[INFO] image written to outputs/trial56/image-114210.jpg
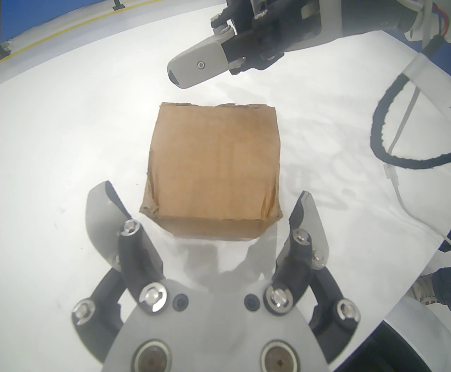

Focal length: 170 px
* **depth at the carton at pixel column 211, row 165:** 99 mm
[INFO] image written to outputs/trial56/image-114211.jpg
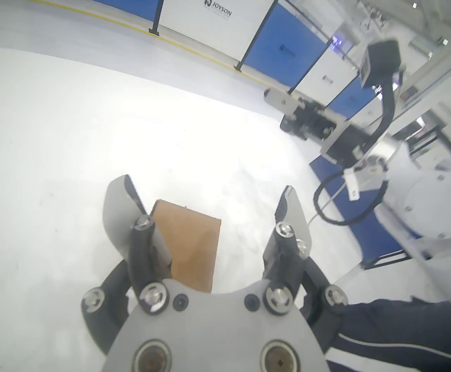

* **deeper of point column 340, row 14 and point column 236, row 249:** point column 340, row 14
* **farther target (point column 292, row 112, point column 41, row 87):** point column 41, row 87
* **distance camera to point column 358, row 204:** 532 mm
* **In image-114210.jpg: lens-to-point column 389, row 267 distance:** 146 mm
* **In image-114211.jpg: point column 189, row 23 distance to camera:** 2257 mm
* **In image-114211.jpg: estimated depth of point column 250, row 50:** 2773 mm
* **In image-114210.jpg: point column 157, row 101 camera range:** 241 mm
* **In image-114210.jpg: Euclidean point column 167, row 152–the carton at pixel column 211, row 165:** 28 mm
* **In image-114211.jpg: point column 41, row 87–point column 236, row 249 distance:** 467 mm
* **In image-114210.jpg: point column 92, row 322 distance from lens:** 61 mm
